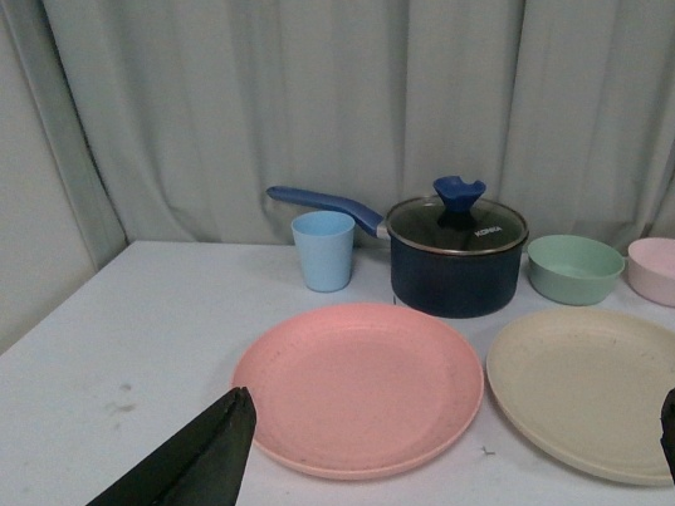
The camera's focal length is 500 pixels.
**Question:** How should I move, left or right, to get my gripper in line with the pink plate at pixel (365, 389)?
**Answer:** left

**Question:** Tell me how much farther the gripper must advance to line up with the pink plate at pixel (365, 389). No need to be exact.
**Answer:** 28 centimetres

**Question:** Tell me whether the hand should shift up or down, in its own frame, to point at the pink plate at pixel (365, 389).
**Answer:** down

